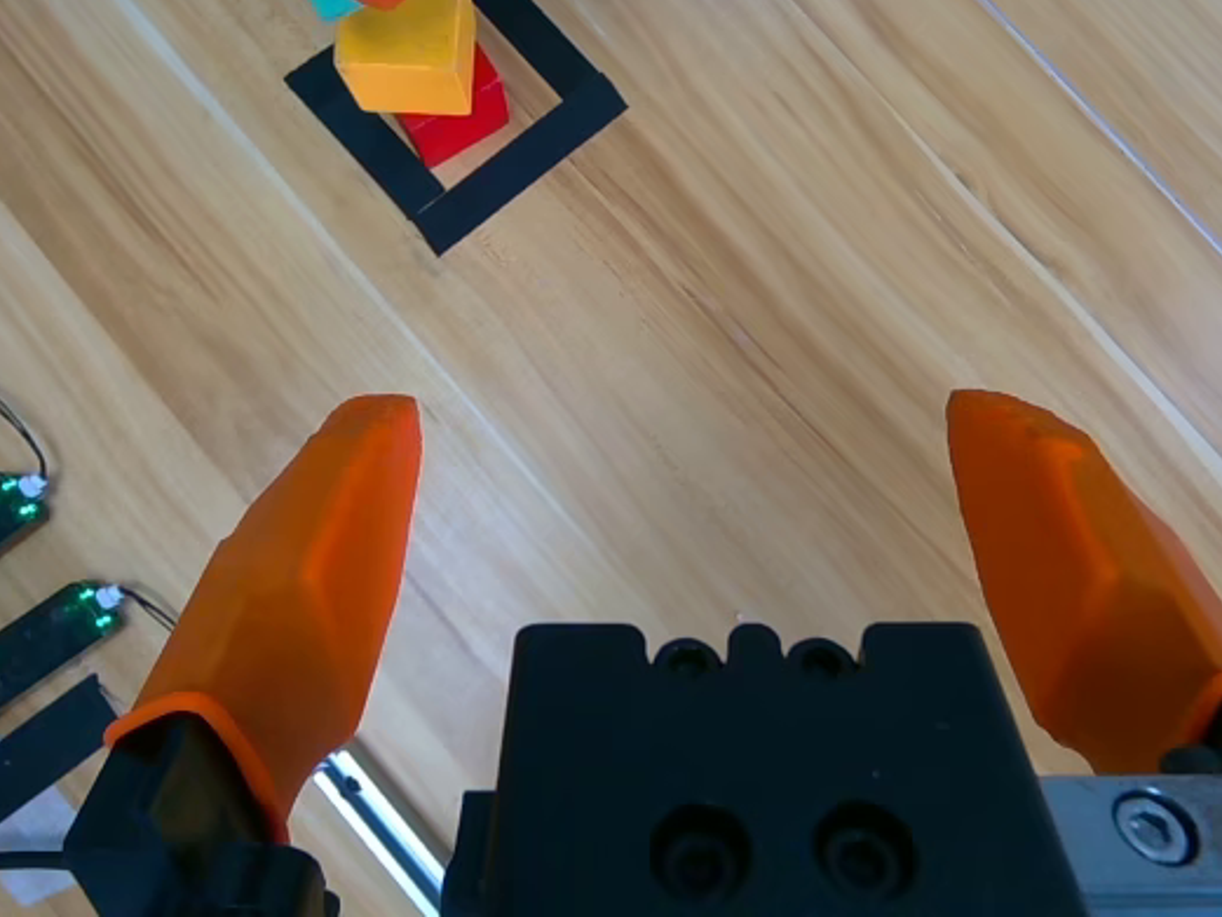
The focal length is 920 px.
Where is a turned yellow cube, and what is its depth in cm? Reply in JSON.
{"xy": [406, 55], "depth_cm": 30.5}
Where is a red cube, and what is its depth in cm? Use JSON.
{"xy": [439, 137], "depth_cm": 36.9}
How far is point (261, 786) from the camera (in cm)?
8.8
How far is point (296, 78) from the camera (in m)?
0.383
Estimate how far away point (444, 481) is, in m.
0.362
